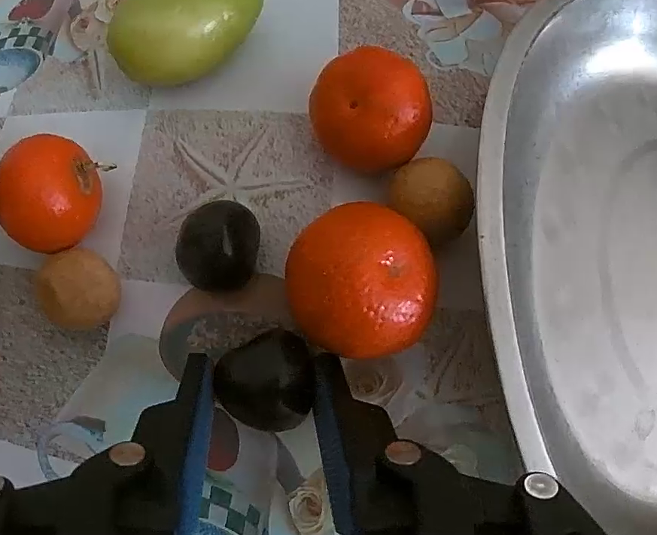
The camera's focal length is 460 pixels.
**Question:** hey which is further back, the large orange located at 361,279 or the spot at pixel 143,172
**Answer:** The farther one is the spot at pixel 143,172.

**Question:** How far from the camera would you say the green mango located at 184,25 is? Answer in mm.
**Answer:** Maybe 123mm.

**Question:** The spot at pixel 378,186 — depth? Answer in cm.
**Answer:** It's about 15cm away.

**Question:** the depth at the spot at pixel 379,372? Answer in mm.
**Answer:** Approximately 134mm.

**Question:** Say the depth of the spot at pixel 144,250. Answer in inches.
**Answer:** Roughly 5in.

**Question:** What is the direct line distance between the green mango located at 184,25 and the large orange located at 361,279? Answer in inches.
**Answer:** Close to 4in.

